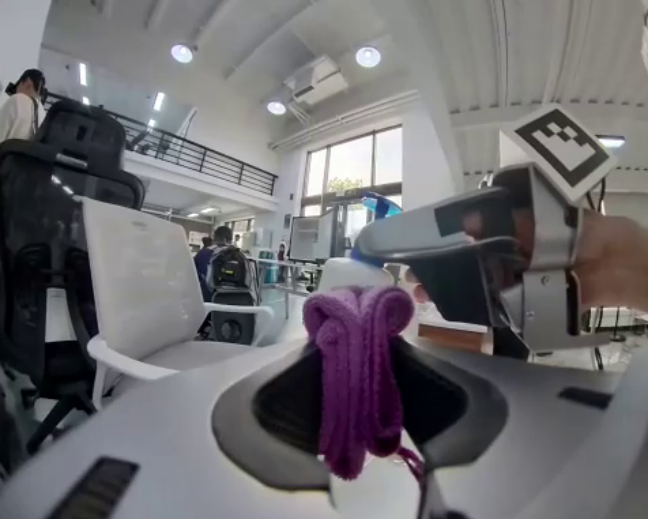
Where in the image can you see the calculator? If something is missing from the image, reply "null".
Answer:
null
Are the camera and the surface at 528,326 separated by more than 0.2 m?
Answer:
no
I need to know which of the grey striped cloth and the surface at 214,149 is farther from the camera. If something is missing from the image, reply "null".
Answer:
null
